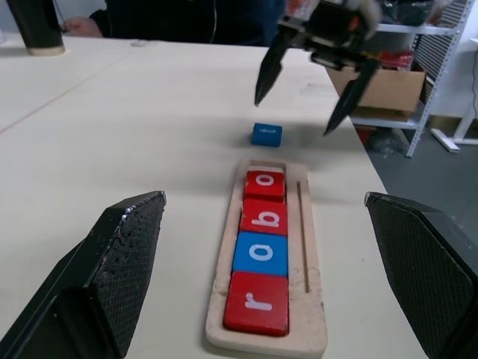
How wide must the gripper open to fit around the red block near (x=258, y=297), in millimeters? 31
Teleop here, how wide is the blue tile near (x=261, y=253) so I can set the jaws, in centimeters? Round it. 3
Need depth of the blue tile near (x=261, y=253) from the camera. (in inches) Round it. 7
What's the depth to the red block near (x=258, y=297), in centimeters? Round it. 15
